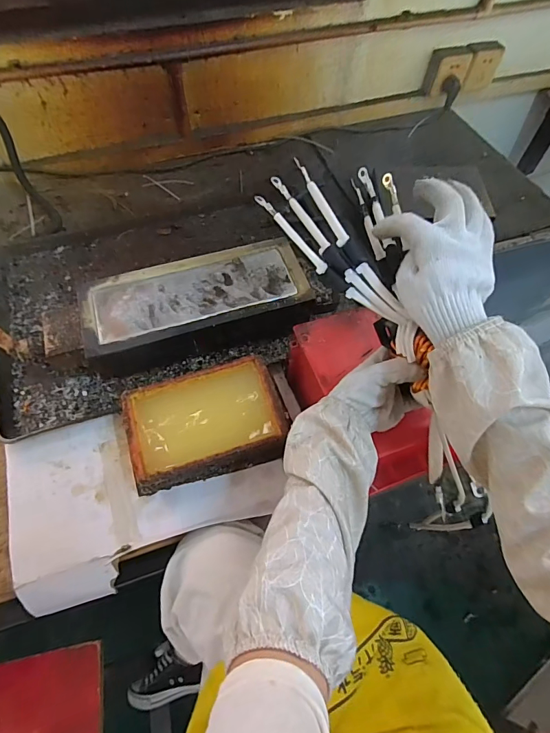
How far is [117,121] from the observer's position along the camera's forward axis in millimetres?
857

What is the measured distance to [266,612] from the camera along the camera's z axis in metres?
0.295

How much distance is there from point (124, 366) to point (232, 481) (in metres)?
0.243

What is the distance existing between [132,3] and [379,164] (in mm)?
563

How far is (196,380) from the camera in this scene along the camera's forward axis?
56.4 centimetres

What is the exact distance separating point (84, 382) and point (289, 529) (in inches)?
17.01

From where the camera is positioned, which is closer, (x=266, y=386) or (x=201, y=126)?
(x=266, y=386)

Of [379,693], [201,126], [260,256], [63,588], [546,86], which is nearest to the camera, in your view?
[379,693]

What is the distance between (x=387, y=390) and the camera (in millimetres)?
446

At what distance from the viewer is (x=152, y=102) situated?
0.839 m

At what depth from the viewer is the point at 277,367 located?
0.633 meters

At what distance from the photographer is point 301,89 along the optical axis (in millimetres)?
916

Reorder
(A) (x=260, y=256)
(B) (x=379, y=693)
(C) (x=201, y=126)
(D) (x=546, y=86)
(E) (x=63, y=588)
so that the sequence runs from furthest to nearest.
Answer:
(D) (x=546, y=86)
(C) (x=201, y=126)
(A) (x=260, y=256)
(E) (x=63, y=588)
(B) (x=379, y=693)

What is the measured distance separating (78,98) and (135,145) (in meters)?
0.133

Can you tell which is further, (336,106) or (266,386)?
(336,106)

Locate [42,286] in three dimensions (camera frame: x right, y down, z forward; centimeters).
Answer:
(-41.2, -14.2, 71.7)

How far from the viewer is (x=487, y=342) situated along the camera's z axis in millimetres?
333

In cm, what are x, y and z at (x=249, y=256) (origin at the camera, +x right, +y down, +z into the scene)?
(-4.1, -17.9, 65.4)

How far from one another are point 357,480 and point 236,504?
0.207 m

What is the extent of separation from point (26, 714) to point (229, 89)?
1102mm

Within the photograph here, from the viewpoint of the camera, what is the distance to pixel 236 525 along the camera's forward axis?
0.499m

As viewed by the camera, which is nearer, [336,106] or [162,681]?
[162,681]

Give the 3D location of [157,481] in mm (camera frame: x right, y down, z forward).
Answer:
(-143, 141, 494)
